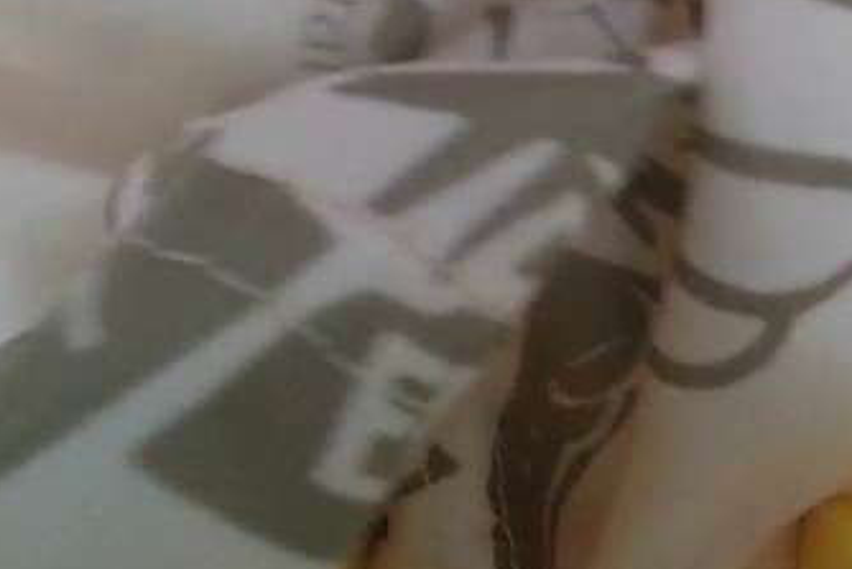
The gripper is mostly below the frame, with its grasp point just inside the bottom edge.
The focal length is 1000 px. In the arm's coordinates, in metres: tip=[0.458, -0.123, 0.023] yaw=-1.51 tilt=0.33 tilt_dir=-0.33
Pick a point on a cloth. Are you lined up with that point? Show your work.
Cloth: at (603, 412)
Where the gripper would land: (577, 556)
Gap right in the image: about 0.001 m
Gap up in the image: about 0.017 m
Image right, in the arm's axes = (cos(yaw), sin(yaw)) = (cos(-1.51), sin(-1.51)) = (0.061, -0.998)
Image up, in the arm's axes = (-sin(yaw), cos(yaw)) = (0.998, 0.061)
Move = gap right * image right + gap up * image up = 0.001 * (0.061, -0.998) + 0.017 * (0.998, 0.061) = (0.017, 0.000) m
Goal = tip + move = (0.458, -0.123) + (0.017, 0.000) = (0.475, -0.123) m
Length of the move = sqrt(0.017^2 + 0.000^2) = 0.017 m
Lined up (within 0.02 m)? 0.017 < 0.02, so yes
